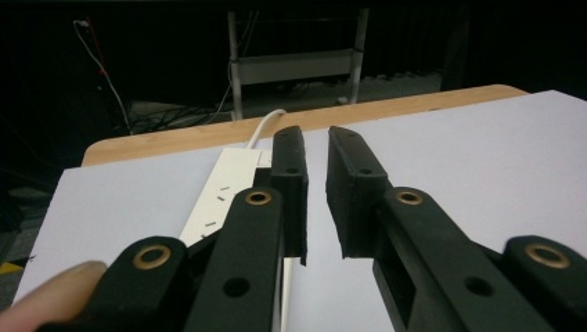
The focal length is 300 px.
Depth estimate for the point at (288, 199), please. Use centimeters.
Around 8.3 centimeters.
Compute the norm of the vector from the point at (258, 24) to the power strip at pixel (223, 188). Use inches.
Around 76.5 inches.
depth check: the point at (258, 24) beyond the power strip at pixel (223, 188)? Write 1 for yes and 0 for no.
1
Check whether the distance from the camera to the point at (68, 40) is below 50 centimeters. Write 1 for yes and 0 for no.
0
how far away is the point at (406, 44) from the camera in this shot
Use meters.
Around 2.661 meters.
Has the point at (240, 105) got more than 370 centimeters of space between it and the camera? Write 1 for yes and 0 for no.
0
